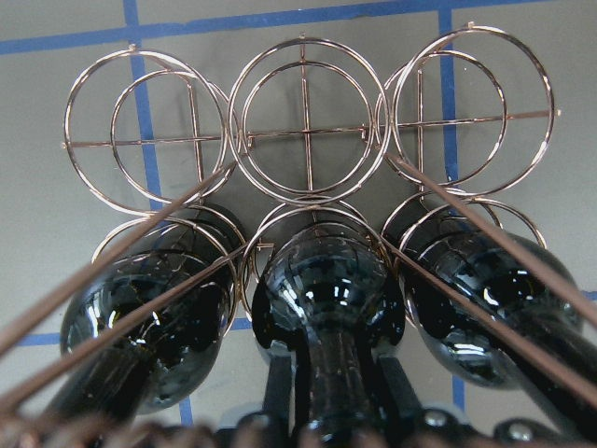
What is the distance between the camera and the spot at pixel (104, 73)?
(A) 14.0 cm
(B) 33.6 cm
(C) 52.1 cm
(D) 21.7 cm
(B) 33.6 cm
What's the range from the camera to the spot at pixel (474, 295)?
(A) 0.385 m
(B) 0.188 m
(B) 0.188 m
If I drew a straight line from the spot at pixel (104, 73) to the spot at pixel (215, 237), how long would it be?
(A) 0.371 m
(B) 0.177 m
(B) 0.177 m
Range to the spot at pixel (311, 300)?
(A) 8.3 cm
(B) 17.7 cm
(B) 17.7 cm
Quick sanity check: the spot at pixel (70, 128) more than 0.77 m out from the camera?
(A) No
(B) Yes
(A) No
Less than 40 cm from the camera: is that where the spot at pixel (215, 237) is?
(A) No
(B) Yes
(B) Yes
